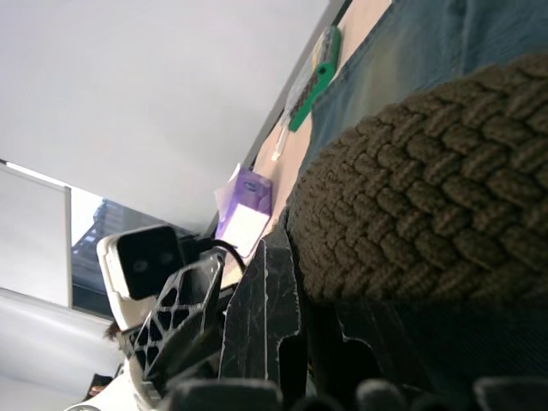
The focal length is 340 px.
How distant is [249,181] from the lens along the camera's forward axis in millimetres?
592

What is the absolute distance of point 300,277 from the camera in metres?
0.069

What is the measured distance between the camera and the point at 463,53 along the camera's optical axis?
0.638 ft

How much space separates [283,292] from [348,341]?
15mm

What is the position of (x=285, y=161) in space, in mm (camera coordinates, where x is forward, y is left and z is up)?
(603, -19, 78)

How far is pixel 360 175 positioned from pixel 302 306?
0.027 meters

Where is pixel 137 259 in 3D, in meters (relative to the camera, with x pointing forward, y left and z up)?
(0.204, 0.084, -0.033)

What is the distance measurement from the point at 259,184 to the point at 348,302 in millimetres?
542

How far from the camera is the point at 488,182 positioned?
54 millimetres

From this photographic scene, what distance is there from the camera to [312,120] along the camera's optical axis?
0.446 metres

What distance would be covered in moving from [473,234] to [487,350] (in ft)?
0.245

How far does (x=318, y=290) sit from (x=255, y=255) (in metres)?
0.018

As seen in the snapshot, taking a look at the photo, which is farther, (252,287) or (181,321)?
(181,321)

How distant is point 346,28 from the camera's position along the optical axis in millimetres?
530

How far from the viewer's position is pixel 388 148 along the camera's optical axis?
0.060 meters

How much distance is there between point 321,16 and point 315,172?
71.7 centimetres

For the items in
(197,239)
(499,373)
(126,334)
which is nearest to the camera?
(499,373)

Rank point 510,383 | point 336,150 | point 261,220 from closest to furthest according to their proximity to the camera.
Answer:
point 510,383 < point 336,150 < point 261,220

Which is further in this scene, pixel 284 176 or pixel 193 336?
pixel 284 176

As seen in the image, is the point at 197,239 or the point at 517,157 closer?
the point at 517,157

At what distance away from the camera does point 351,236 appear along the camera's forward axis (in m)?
0.061

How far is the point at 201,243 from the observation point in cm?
24.2

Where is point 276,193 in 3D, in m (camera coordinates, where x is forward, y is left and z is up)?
(0.574, -0.002, 0.020)
